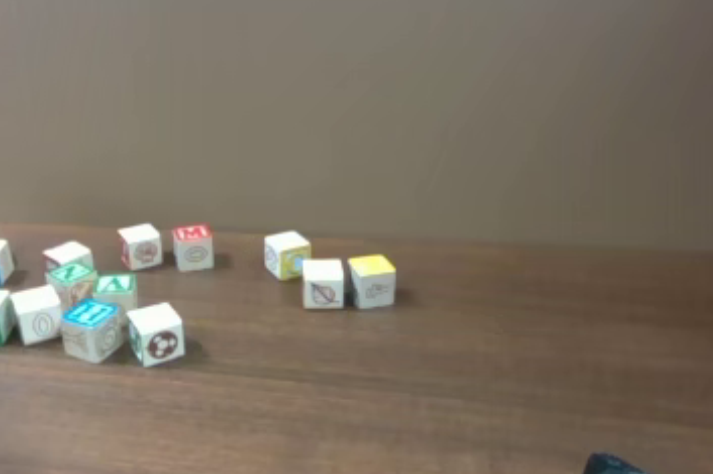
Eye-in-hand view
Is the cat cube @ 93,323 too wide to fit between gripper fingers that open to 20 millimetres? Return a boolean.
true
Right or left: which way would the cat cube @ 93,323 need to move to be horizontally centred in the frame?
right
